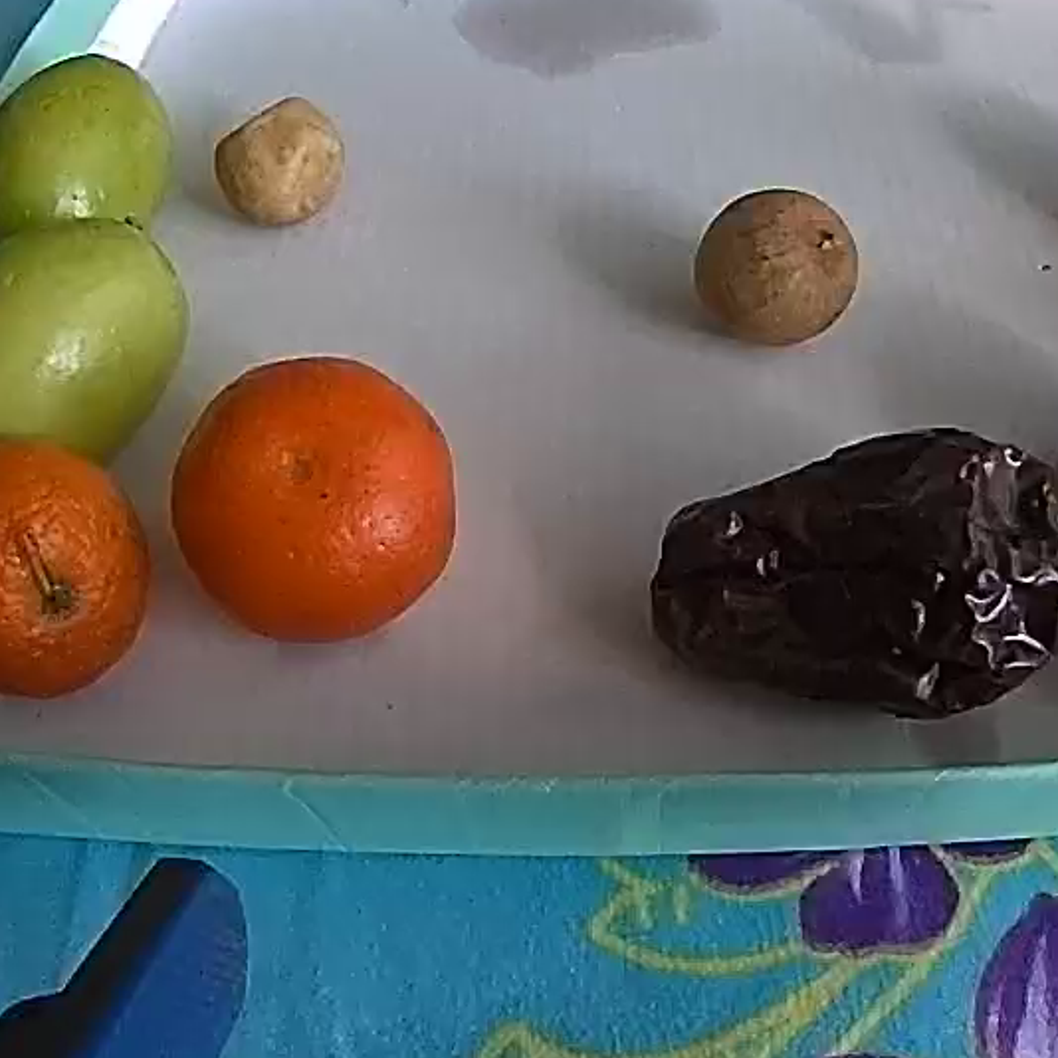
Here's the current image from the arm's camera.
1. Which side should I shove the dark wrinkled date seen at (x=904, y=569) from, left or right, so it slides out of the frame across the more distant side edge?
right
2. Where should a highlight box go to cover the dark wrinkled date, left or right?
right
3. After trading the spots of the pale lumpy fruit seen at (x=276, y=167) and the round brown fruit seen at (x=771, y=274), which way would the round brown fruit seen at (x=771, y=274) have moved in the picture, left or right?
left
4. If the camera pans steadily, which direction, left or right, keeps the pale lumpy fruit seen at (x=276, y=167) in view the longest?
left
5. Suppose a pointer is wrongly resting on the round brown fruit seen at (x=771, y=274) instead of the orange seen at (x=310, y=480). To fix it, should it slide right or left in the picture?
left
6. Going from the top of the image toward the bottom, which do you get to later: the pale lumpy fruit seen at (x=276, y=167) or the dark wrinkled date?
the dark wrinkled date
